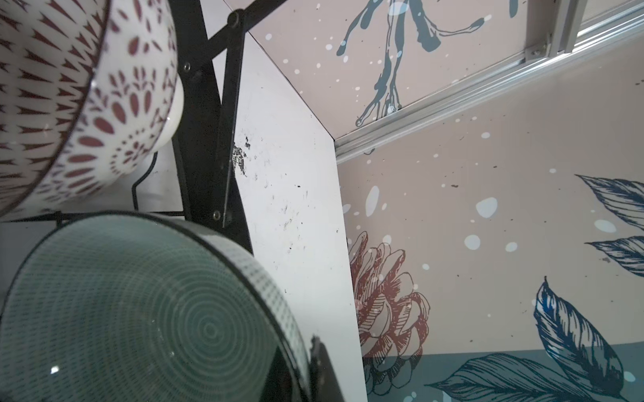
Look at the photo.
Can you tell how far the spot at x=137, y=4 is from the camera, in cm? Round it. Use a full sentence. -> From the lens, the spot at x=137, y=4 is about 7cm away.
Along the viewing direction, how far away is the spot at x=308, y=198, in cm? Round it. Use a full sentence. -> By my estimate, the spot at x=308, y=198 is 41cm from the camera.
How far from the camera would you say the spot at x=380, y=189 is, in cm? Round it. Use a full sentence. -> Along the camera's viewing axis, the spot at x=380, y=189 is 59cm out.
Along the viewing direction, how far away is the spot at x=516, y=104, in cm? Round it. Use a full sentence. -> From the lens, the spot at x=516, y=104 is about 51cm away.
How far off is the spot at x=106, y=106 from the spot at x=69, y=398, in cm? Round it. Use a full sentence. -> Measured in 3D, the distance from the spot at x=69, y=398 to the spot at x=106, y=106 is 11cm.
